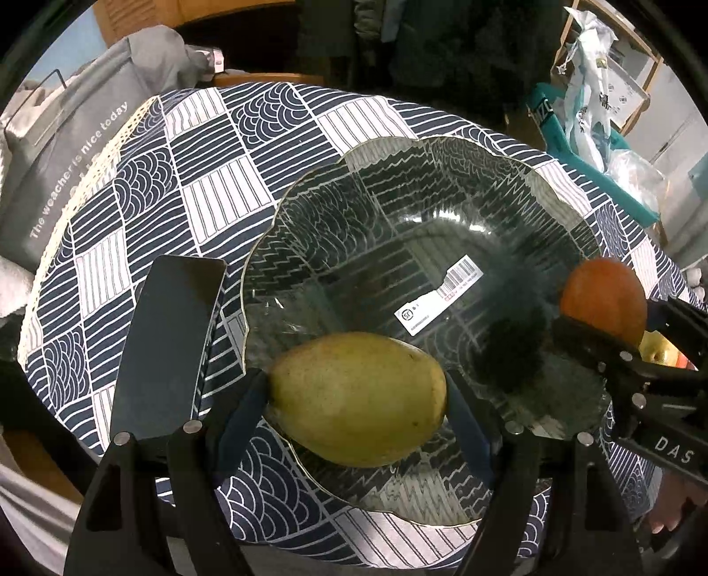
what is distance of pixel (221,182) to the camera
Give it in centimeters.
21.0 cm or so.
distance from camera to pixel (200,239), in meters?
I'd estimate 0.195 m.
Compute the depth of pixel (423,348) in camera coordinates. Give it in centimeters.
17.3 cm.
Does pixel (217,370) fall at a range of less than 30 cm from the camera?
Yep.
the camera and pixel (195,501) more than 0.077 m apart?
Nope.
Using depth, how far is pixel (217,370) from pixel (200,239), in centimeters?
About 10.7 cm, straight-line.
